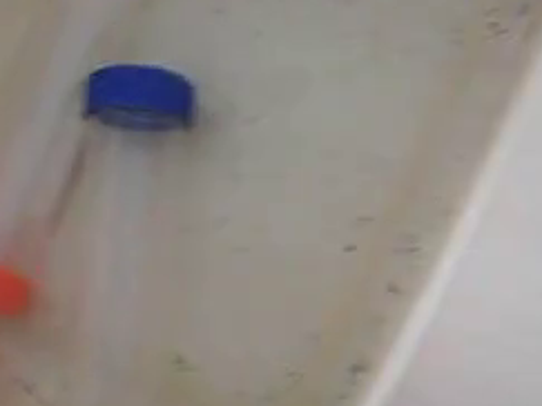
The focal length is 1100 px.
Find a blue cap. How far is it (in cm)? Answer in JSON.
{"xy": [130, 97], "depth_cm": 33.6}
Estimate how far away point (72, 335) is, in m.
0.347
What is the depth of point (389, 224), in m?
0.338
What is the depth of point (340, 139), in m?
0.346
